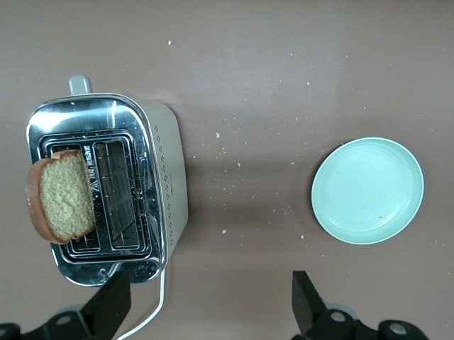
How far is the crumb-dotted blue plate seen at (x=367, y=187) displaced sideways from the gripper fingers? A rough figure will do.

26cm to the right

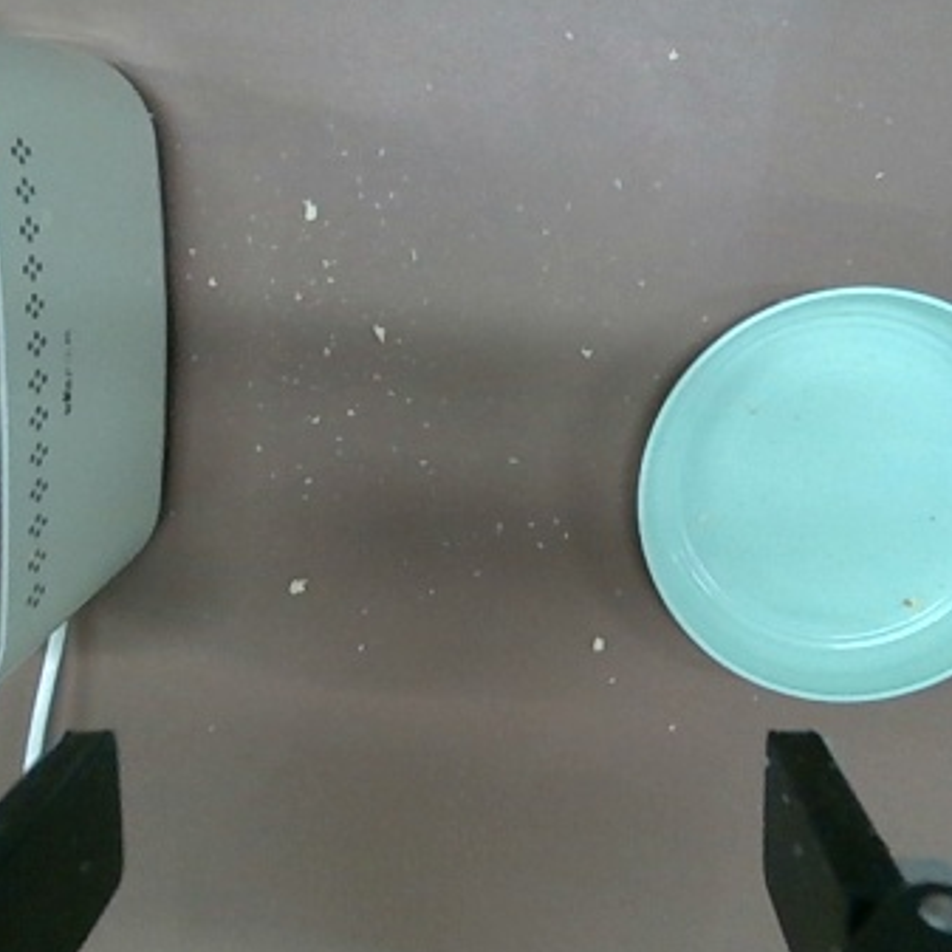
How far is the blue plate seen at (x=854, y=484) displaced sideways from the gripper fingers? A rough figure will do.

17cm to the right

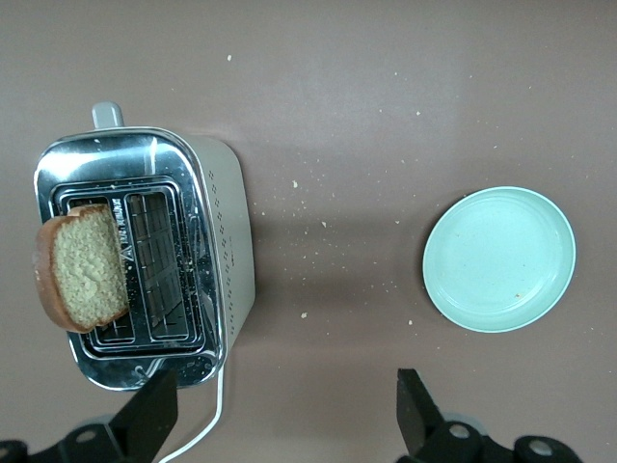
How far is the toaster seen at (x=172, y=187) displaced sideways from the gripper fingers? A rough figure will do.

11cm to the left

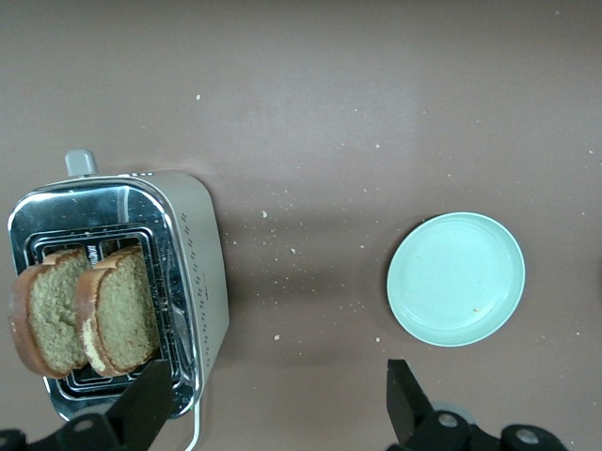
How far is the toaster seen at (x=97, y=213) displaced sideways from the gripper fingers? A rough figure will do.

17cm to the left

